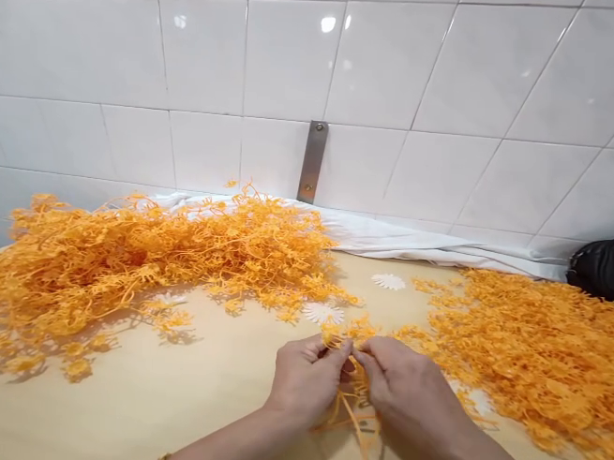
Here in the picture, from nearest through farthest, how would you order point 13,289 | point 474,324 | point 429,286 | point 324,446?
point 324,446 < point 13,289 < point 474,324 < point 429,286

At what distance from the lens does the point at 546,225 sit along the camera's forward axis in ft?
2.001

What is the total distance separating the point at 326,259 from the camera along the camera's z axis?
0.531 meters

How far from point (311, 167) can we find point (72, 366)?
536 mm

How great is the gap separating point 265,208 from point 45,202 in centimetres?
40.7

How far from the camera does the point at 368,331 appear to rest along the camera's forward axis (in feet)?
1.144

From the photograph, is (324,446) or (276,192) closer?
(324,446)

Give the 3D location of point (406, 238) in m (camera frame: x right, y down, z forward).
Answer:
(0.196, 0.027, 0.607)

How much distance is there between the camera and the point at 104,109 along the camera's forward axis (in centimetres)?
59.9

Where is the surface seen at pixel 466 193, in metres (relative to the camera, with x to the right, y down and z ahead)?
(0.296, -0.087, 0.597)

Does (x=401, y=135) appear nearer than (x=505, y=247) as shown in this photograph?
Yes

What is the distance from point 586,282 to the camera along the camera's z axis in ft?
1.777

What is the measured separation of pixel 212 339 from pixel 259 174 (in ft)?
1.447

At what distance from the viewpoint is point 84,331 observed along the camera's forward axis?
0.302 m

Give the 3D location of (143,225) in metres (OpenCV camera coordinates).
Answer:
(-0.231, -0.009, 0.399)

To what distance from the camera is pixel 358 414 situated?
0.256 m

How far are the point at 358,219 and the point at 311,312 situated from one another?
1.008 ft

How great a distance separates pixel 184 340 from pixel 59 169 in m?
0.678

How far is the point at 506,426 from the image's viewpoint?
27.2cm

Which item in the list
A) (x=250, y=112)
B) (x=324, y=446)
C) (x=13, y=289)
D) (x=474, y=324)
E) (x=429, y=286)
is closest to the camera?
(x=324, y=446)

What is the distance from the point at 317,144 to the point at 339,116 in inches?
2.56

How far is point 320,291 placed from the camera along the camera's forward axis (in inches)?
16.34

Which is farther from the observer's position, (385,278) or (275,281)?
(385,278)
